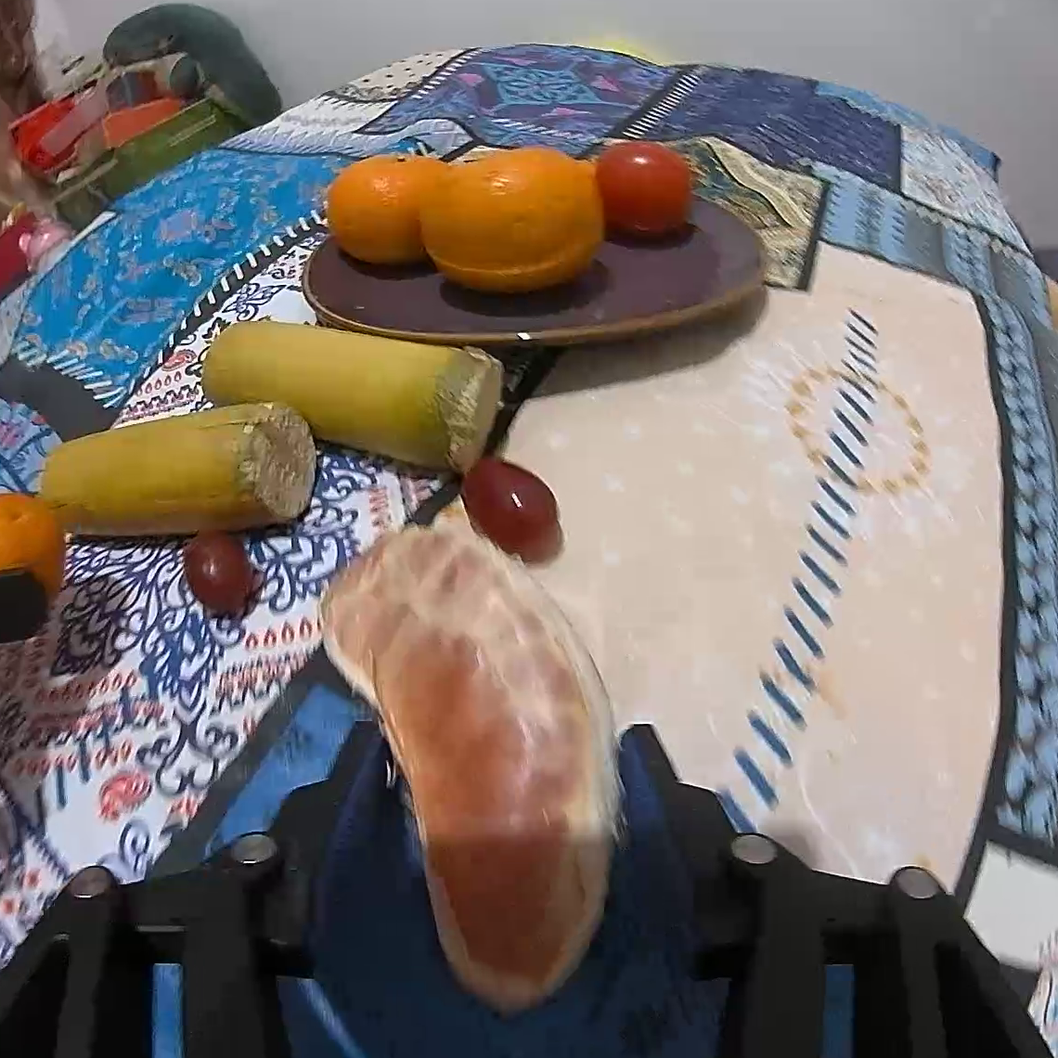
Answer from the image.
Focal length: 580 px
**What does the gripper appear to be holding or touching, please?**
A peeled citrus segment

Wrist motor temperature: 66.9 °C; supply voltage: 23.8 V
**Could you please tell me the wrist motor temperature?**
66.9 °C

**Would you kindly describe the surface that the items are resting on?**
They are on a colorful cloth with a patchwork-style pattern.

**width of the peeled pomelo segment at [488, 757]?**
4.0 centimeters

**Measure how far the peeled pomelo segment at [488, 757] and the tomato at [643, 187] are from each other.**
23.2 centimeters

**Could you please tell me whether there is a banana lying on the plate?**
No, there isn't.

